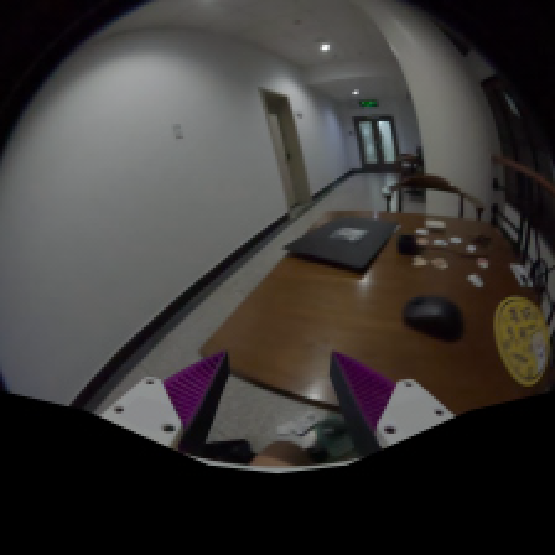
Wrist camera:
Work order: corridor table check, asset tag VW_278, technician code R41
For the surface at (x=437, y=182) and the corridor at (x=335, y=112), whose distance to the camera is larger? the corridor at (x=335, y=112)
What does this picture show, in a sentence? It shows a gripper's view of a wooden table with various small items on it, set in a corridor that leads to glass doors.
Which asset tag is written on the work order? VW_278
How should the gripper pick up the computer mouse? Gently, by its two sides.
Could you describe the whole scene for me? A wooden table stands in a white-walled corridor, with a flat dark item, a black computer mouse, a round yellow object and a scatter of small pieces on it. Two gripper fingers with purple ridged pads reach in from the bottom of the view. Further back there are a wooden chair, a doorway in the left wall and glass doors under a green sign.
